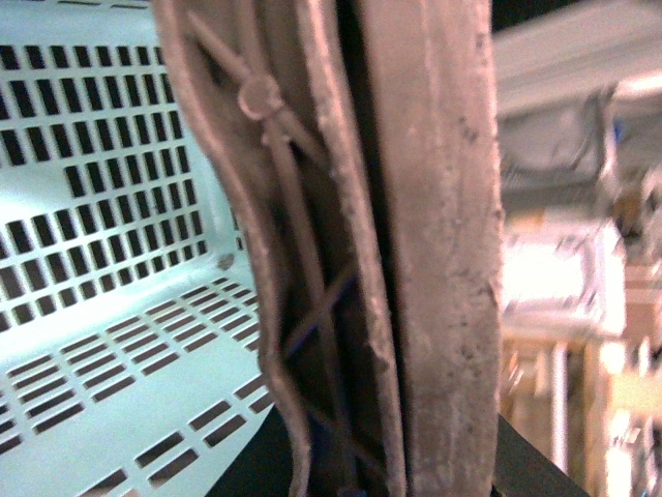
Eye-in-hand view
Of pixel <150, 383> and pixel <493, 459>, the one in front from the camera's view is pixel <493, 459>.
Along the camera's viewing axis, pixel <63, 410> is twenty-three centimetres out.
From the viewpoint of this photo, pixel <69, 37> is twenty-five centimetres away.
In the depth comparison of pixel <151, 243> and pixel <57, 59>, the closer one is pixel <57, 59>.
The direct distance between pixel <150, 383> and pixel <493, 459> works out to twenty-three centimetres.
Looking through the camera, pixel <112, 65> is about twenty-seven centimetres away.
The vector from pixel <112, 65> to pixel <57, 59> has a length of three centimetres.
